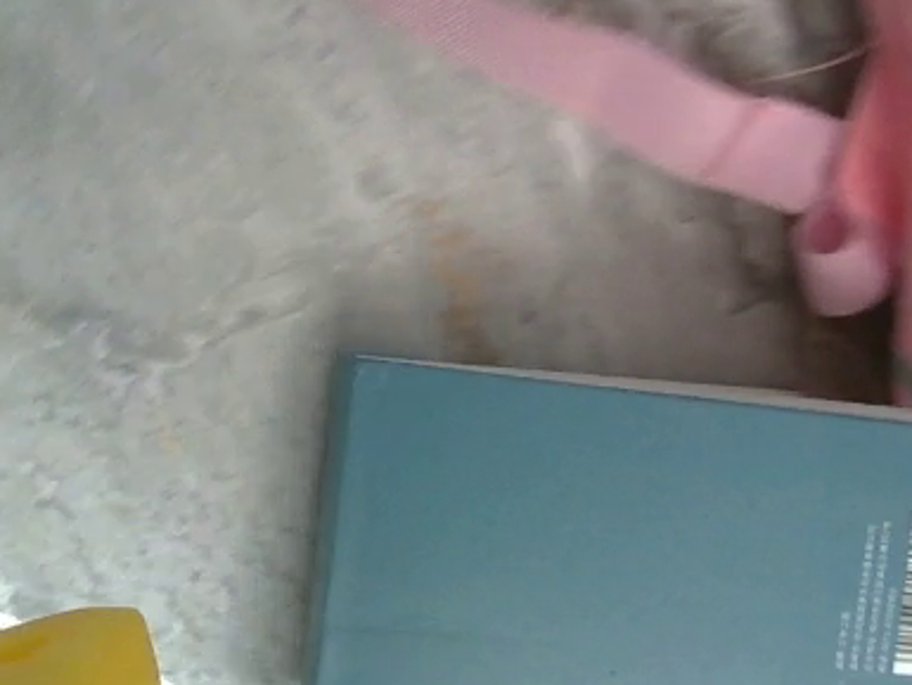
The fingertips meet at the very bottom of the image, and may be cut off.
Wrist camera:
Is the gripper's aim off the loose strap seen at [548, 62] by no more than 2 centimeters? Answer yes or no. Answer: No
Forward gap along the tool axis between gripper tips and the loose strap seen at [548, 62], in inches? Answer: Around 5.4 inches
